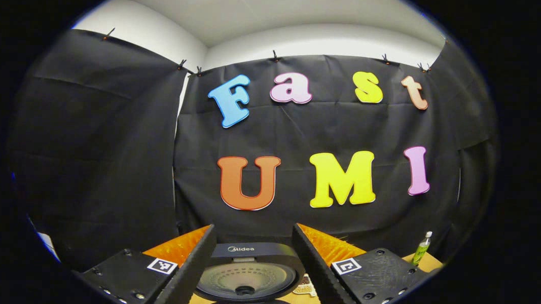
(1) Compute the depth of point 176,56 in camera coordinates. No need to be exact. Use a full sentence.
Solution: Point 176,56 has a depth from the camera of 115 cm.
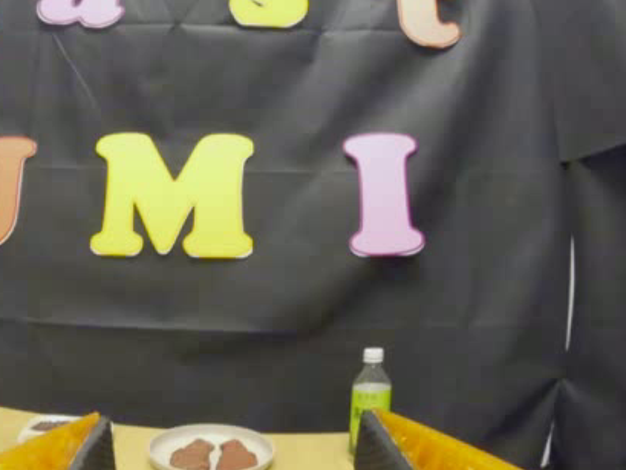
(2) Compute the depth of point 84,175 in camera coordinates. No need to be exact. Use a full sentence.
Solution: Point 84,175 has a depth from the camera of 97 cm.
